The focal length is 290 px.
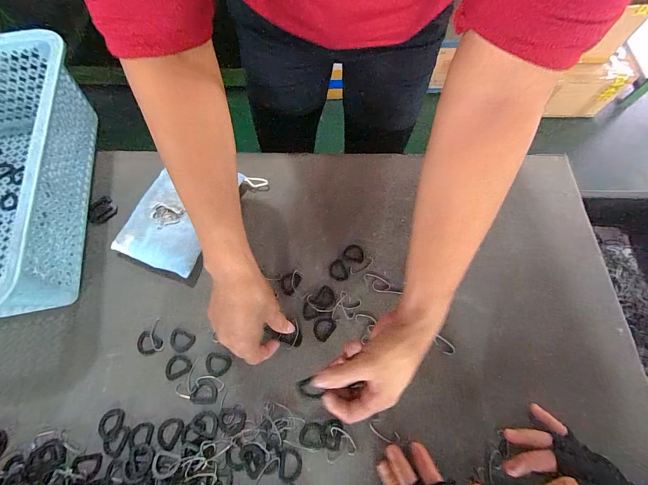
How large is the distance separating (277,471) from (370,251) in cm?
27.5

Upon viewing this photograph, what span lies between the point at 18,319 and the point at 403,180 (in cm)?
53.7

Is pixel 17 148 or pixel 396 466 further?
pixel 17 148

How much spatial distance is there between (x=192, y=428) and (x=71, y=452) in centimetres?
12.9

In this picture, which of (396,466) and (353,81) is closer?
(396,466)

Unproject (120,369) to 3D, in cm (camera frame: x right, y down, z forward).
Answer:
(-24.4, 15.2, 34.9)

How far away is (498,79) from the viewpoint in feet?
0.681

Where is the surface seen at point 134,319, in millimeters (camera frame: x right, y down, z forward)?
(-240, 98, 369)

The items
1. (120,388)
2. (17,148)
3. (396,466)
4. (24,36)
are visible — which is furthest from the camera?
(17,148)

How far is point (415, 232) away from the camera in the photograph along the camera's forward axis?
27.7cm

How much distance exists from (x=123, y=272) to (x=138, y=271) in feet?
0.066

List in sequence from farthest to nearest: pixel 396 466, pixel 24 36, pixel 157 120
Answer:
pixel 24 36, pixel 396 466, pixel 157 120

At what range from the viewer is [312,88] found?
0.519 metres

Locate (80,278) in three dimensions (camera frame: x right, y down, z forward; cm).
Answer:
(-32.2, 4.8, 38.5)

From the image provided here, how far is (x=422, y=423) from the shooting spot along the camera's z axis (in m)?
0.330

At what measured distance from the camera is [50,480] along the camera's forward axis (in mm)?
302

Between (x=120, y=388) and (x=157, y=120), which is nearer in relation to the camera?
(x=157, y=120)

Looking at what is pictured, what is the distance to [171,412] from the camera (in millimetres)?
331

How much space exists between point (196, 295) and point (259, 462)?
204 mm

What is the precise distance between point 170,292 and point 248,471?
0.744 feet

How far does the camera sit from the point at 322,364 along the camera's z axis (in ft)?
1.145

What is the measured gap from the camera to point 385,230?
0.412 meters

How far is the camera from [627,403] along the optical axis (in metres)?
0.334
